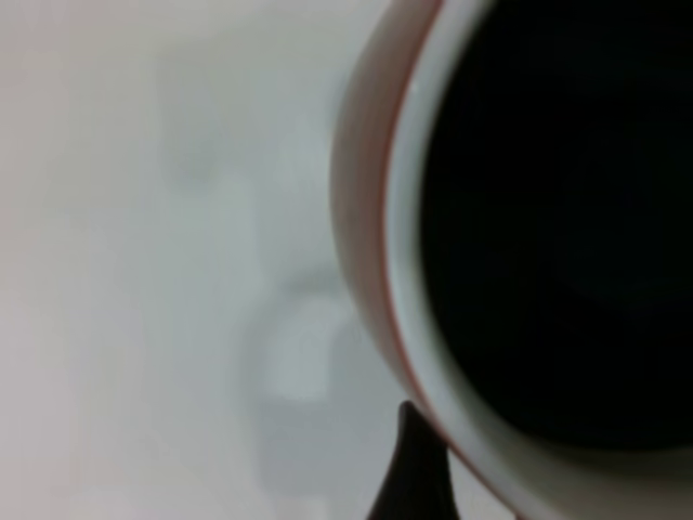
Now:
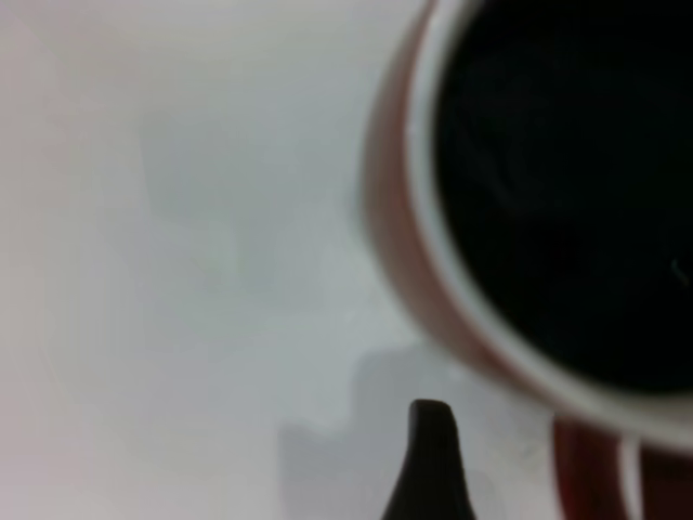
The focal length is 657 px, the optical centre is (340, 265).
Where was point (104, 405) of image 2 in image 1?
out of view
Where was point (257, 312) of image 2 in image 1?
out of view
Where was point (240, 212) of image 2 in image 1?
out of view
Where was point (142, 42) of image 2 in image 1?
out of view
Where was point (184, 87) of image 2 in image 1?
out of view
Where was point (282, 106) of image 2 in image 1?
out of view
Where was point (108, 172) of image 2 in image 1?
out of view
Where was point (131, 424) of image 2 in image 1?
out of view
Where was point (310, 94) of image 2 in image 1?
out of view
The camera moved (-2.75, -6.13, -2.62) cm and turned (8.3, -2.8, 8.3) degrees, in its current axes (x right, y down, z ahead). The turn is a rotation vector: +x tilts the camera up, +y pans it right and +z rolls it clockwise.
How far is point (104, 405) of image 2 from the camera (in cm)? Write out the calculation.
Same point in image 1: out of view, so can't triangulate
Estimated depth ≈ 19.9 cm
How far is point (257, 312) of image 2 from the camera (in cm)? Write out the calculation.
Same point in image 1: out of view, so can't triangulate
Estimated depth ≈ 19.7 cm
